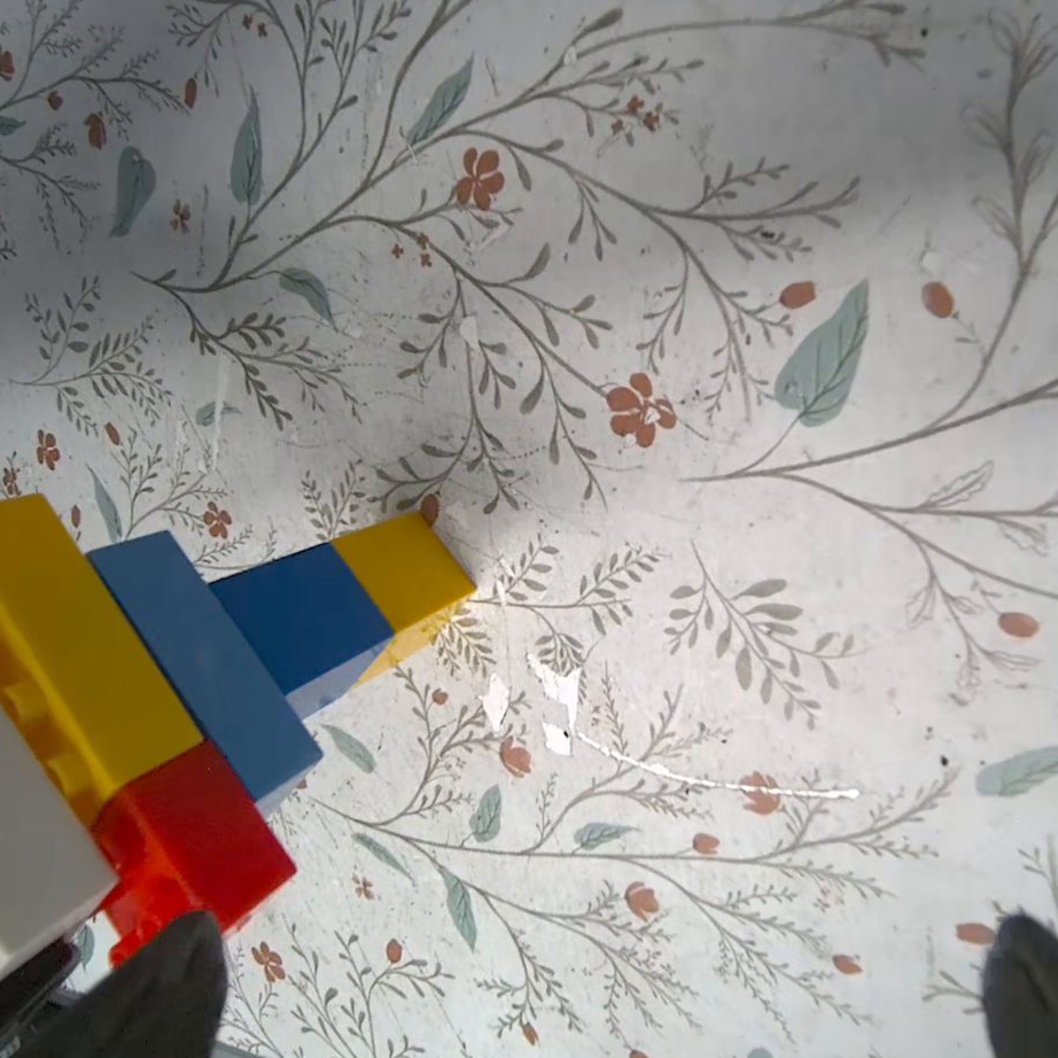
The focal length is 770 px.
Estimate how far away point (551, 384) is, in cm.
21.9
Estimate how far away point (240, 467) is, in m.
0.282
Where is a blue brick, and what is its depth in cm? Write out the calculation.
Pixel: (227, 690)
Edges: (122, 541), (294, 783)
Size in the image = sqrt((294 - 122)^2 + (783 - 541)^2) = 297 px
Actual size: about 6.3 cm
Depth = focal length * actual size / size in the image = 770 * 6.3 / 297 = 16.3 cm
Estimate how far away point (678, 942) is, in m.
0.239
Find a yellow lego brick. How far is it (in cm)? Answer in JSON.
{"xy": [14, 590], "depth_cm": 15.1}
